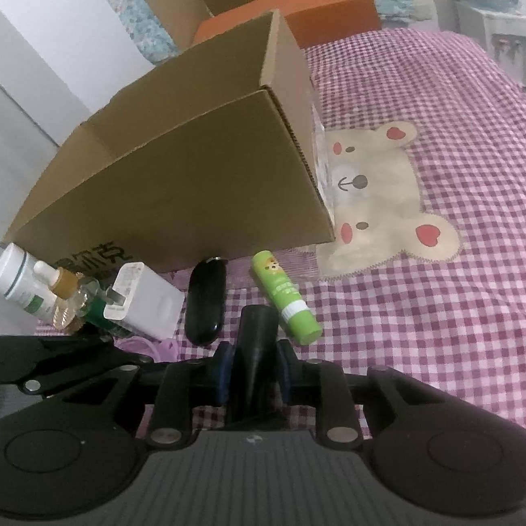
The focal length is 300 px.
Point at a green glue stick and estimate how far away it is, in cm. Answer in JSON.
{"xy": [300, 320], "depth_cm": 15.7}
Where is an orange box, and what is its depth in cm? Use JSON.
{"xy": [316, 22], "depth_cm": 42.7}
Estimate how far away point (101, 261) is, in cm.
23.6
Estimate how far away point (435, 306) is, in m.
0.136
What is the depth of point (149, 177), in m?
0.149
